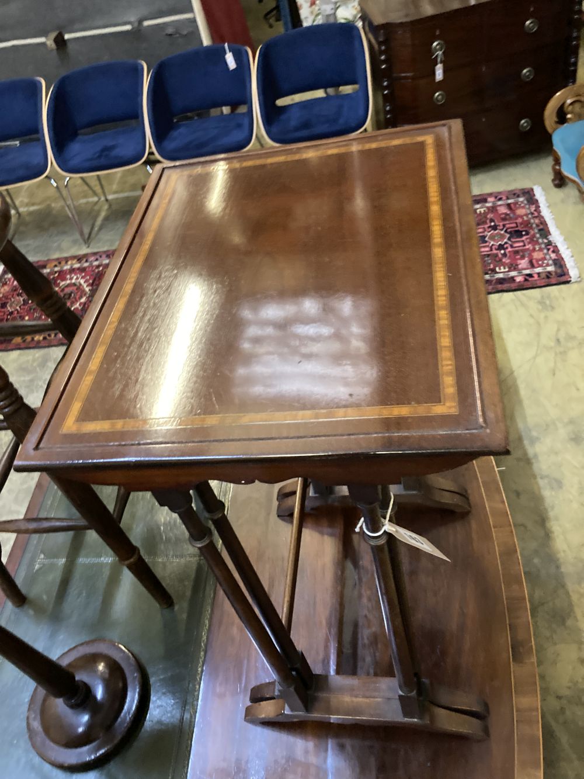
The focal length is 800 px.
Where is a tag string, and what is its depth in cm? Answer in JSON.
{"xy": [385, 522], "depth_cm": 76.5}
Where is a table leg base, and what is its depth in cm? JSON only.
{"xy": [374, 706], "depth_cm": 96.1}
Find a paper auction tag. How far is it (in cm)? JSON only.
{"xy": [414, 540], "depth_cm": 80.6}
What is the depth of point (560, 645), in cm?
110.9
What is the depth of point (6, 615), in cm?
128.7
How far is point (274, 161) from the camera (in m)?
1.07
